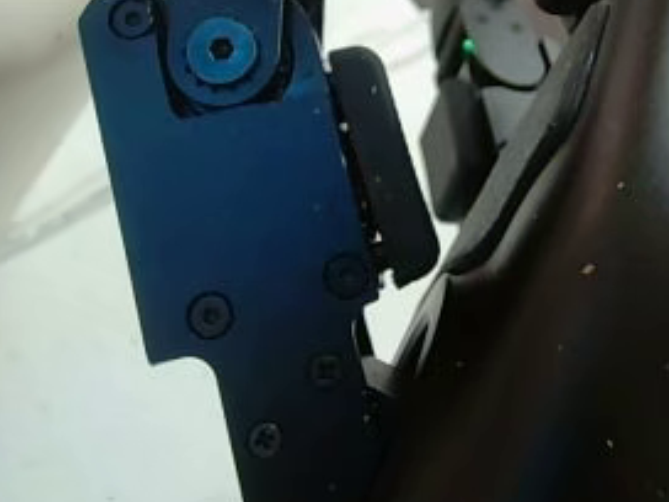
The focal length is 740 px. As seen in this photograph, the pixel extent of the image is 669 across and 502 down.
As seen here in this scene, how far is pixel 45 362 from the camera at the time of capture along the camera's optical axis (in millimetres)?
250

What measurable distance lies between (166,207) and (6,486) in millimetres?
186

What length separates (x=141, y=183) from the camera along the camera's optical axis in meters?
0.07

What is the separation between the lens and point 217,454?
10.81 inches

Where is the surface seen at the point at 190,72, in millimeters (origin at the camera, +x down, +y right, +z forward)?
(-17, -14, 71)

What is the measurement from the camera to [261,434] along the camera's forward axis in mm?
73

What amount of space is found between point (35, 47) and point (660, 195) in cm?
9.0

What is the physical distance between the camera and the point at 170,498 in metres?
0.26

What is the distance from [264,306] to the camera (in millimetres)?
73

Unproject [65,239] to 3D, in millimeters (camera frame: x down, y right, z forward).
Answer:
(-5, -93, 270)

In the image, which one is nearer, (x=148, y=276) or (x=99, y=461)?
(x=148, y=276)

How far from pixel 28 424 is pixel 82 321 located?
0.04 m

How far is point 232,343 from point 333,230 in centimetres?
1.4

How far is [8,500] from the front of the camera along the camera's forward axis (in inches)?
9.00

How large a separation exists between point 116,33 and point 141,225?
1.9 centimetres

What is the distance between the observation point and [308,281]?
7.3 cm

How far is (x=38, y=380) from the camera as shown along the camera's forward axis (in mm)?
246

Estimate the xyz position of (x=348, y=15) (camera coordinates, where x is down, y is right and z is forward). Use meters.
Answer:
(-0.149, 0.008, 0.458)

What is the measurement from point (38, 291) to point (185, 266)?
20.2 centimetres
